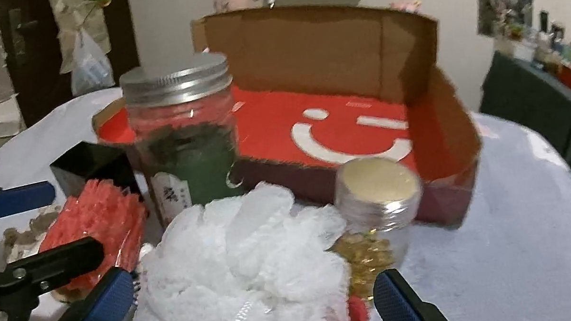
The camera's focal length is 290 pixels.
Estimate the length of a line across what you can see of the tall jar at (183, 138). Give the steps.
Real span ~ 5.1 cm
Endpoints: (138, 150), (235, 126)
Apparent span = sqrt((235 - 138)**2 + (150 - 126)**2) = 100 px
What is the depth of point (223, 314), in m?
0.086
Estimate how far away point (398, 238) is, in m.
0.119
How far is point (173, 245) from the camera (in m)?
0.100
